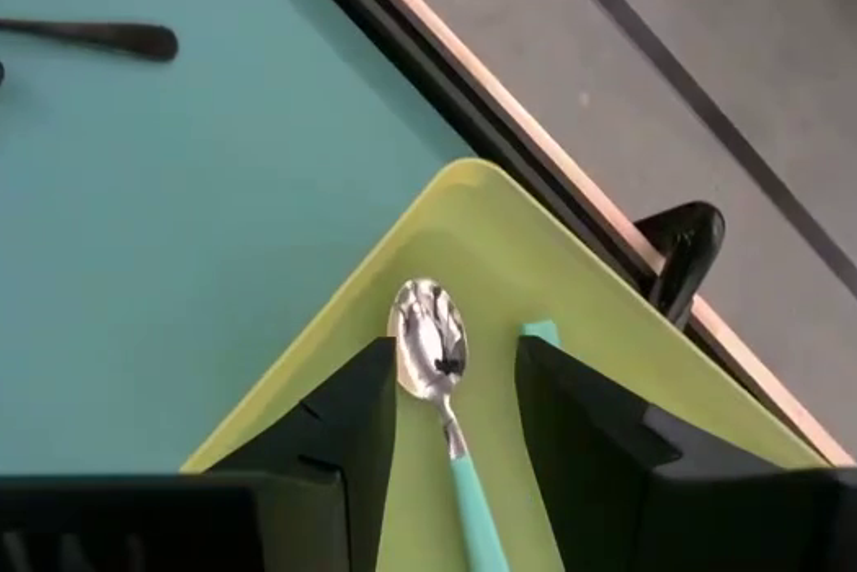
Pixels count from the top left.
**Question:** If objects are stored in an array ordered by image column, with index 0 at the left, which gets index 0: the teal-handled spoon at (426, 326) or the dark handle at (684, 229)?
**Answer:** the teal-handled spoon

**Question:** Looking through the camera, which side of the dark handle at (684, 229) does the teal-handled spoon at (426, 326) sit on, right or left?
**Answer:** left

